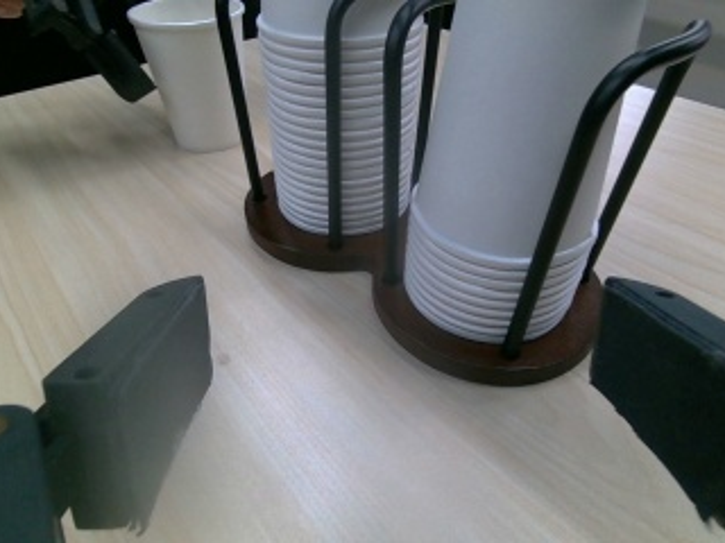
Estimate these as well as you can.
**please estimate depth for the spot at (118, 510)
Roughly is fine.**
7 centimeters

**depth check: the holder at (467, 347) vs the spot at (490, 26), which is farther**
The holder at (467, 347)

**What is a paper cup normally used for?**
A paper cup is normally used for serving drinks.

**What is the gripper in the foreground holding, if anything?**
The gripper isn't holding anything; its jaws are open and empty.

**The spot at (368, 326) or the spot at (698, 41): which one is farther away from the camera?**
The spot at (368, 326)

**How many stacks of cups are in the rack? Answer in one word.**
Two

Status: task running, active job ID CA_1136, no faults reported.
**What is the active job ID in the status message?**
The active job ID is CA_1136.

